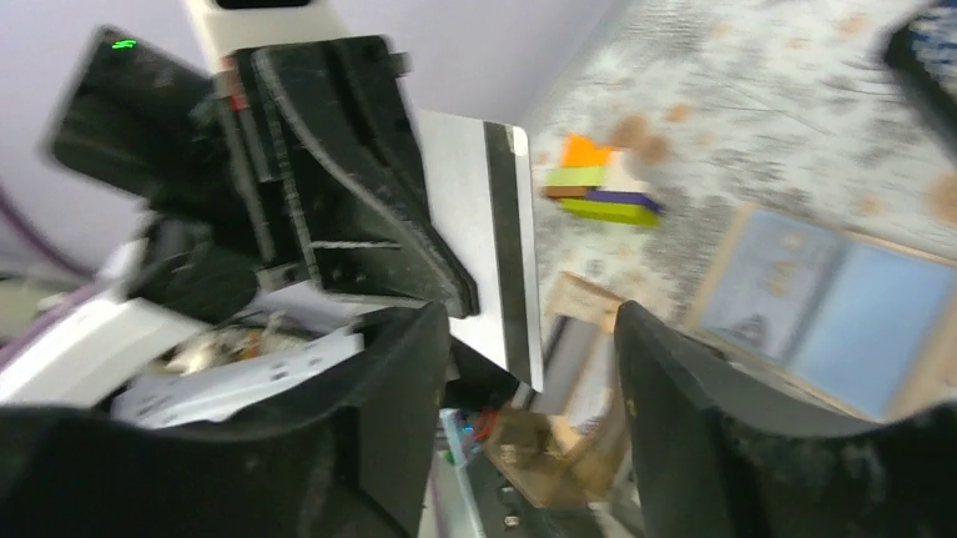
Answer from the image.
If the arms must not cross, with one working from the image's left and the other from its right, which object goes to the right arm, the silver VIP card at column 787, row 251 or the yellow-green block at column 612, row 212?
the silver VIP card
In a pixel editor, which arrow, right or left, would you hold to drag a marker placed on the yellow-green block at column 612, row 212 over to the silver VIP card at column 787, row 251?
right
